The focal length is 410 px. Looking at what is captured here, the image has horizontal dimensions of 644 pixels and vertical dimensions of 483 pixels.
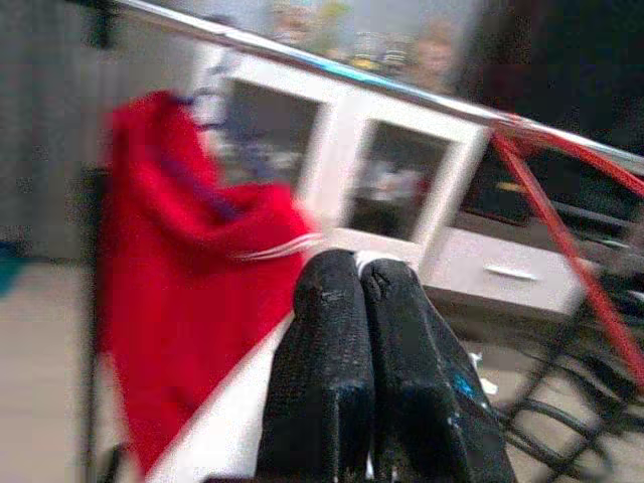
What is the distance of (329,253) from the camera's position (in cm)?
9.3

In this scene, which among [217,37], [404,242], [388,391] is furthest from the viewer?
[404,242]

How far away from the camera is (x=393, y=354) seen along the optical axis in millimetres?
65

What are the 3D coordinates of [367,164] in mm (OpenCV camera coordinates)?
(118, -206, 1054)

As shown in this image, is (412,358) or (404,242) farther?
(404,242)

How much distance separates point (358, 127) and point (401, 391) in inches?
38.18

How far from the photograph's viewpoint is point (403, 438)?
2.38 inches

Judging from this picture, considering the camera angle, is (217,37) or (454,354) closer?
(454,354)

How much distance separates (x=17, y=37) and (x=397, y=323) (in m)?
1.290

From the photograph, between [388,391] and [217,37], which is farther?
[217,37]

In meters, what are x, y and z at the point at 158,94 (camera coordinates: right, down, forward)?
(-0.177, -0.165, 0.448)

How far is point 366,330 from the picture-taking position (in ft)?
0.227

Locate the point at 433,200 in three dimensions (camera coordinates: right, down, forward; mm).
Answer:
(300, -120, 1110)

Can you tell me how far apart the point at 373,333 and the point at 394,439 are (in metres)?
0.016

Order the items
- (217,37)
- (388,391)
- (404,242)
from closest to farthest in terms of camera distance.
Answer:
(388,391) → (217,37) → (404,242)

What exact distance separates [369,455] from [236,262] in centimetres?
34.6

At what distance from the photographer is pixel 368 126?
39.31 inches

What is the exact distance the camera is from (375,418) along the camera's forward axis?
0.202 feet

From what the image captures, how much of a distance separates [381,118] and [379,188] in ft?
0.624

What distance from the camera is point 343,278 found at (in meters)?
0.080

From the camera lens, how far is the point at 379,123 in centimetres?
99.4

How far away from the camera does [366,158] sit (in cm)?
104.3

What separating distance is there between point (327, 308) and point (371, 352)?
0.010 metres
